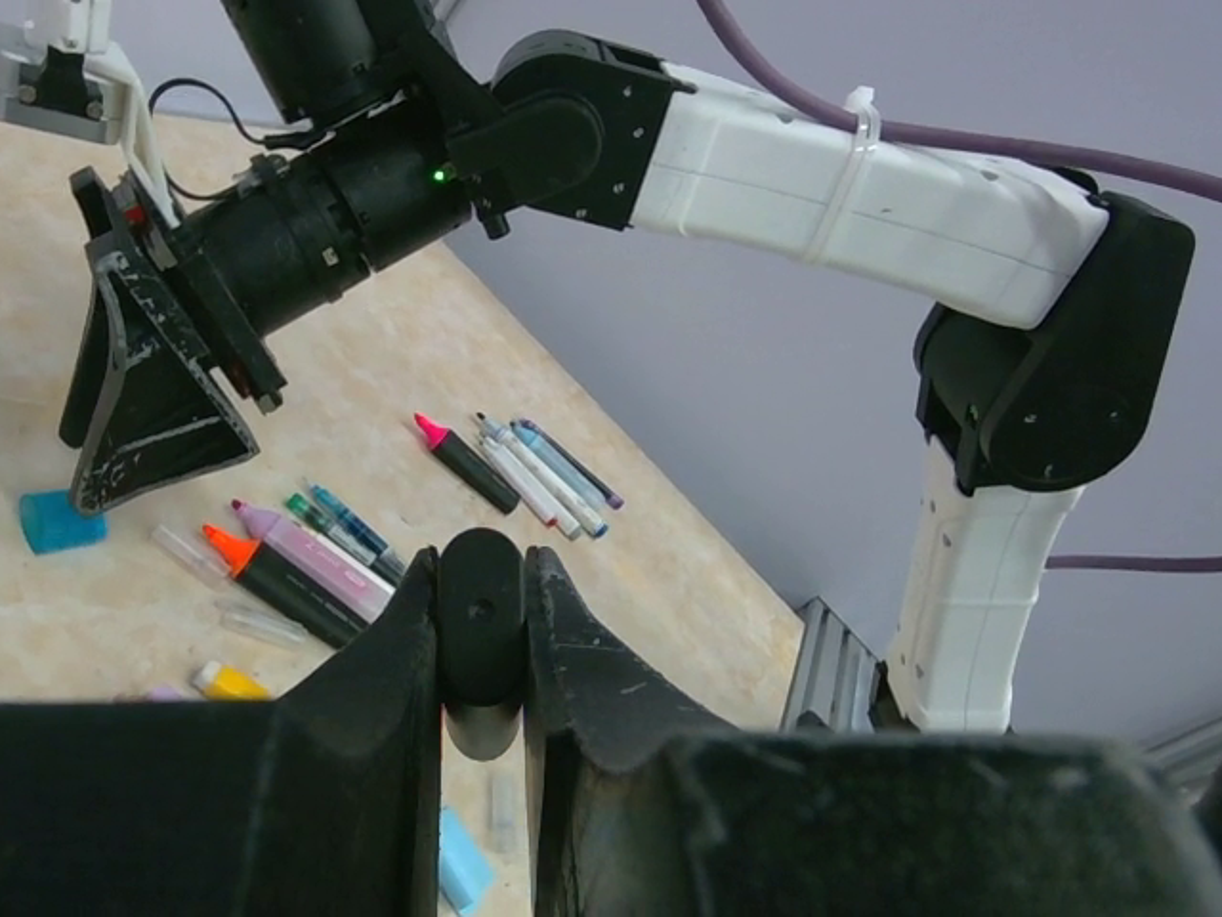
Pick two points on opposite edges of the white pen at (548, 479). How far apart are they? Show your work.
Actual size ≈ 13.8 cm
Endpoints: (480, 413), (604, 534)
Size in the image = √((604 - 480)² + (534 - 413)²) = 173 px
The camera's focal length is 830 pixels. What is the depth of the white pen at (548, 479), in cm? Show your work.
Depth = focal length × actual size / size in the image = 830 × 13.8 / 173 = 66.2 cm
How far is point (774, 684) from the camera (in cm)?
69.4
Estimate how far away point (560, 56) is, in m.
0.294
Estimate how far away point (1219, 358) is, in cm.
67.2
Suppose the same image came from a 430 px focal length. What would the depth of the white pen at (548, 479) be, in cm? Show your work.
Depth = focal length × actual size / size in the image = 430 × 13.8 / 173 = 34.3 cm
